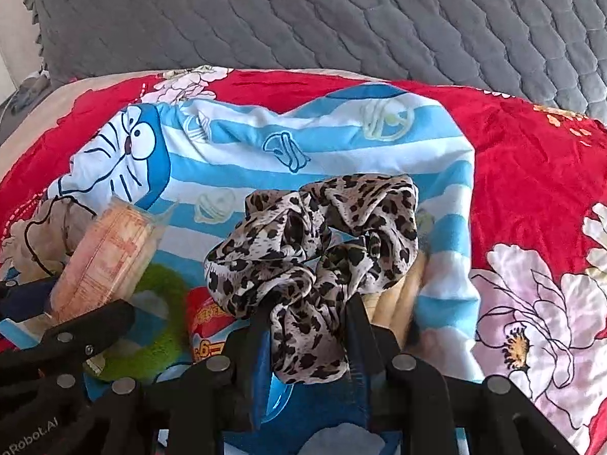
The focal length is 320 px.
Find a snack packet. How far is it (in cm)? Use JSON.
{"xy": [207, 325], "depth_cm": 12.8}
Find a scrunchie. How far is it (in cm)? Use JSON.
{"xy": [315, 243], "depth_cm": 11.4}
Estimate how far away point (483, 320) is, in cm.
15.7
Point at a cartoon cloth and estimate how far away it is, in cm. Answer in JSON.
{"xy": [341, 130], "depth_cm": 20.6}
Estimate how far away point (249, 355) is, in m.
0.081
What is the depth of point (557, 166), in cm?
21.6
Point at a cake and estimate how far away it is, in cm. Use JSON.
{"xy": [110, 253], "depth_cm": 13.8}
